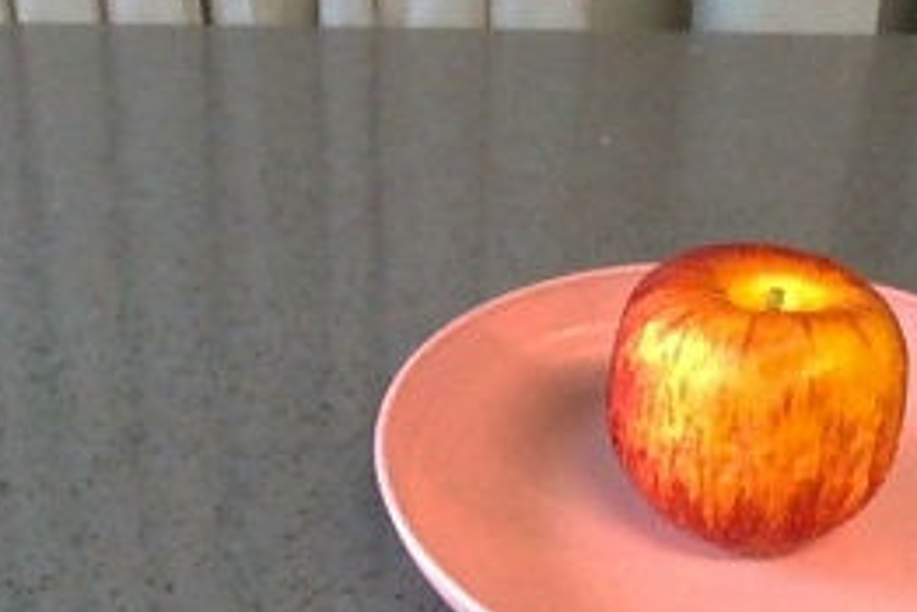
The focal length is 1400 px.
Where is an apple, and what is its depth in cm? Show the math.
Pixel: (754, 351)
Edges: (722, 544), (787, 250)
Apparent size = √((787 - 722)² + (544 - 250)²) = 301 px
Real size ≈ 7.3 cm
Depth = focal length · real size / apparent size = 1400 · 7.3 / 301 = 34.0 cm
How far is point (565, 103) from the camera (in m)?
0.63
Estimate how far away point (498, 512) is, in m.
0.35
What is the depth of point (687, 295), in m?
0.33
